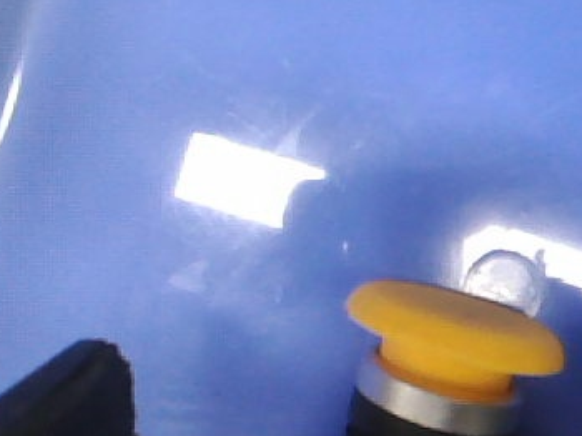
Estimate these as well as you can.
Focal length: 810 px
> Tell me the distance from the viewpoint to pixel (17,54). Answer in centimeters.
Close to 17.3 cm.
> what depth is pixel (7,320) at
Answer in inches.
I'd estimate 6.9 in.
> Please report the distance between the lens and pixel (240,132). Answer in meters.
Around 0.171 m.
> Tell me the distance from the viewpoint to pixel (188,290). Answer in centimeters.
It's 17.1 cm away.
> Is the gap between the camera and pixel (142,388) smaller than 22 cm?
Yes
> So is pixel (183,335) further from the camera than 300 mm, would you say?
No
